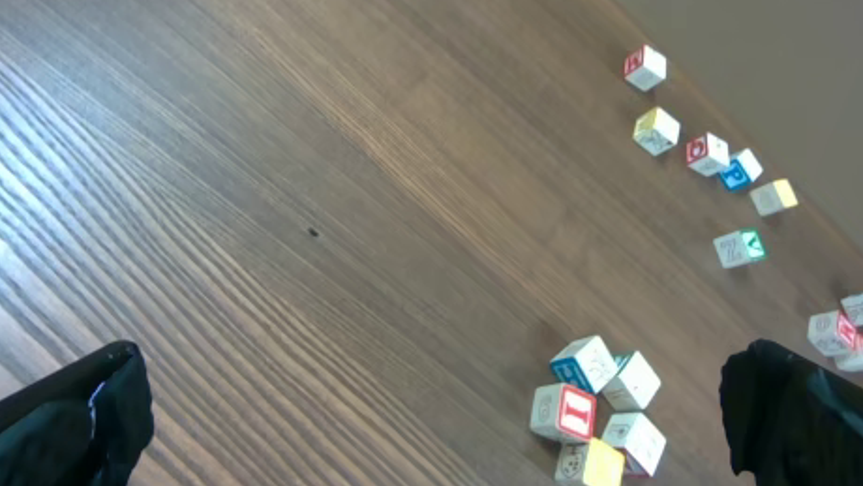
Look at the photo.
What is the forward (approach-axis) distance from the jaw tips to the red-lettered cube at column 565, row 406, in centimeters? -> About 21.5 cm along the axis.
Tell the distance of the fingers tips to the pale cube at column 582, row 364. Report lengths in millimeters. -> roughly 352 mm
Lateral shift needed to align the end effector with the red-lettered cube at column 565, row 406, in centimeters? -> About 7.6 cm to the right, I think.
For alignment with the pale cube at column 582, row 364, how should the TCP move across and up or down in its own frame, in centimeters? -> Shift 9.2 cm to the right and 23.9 cm down.
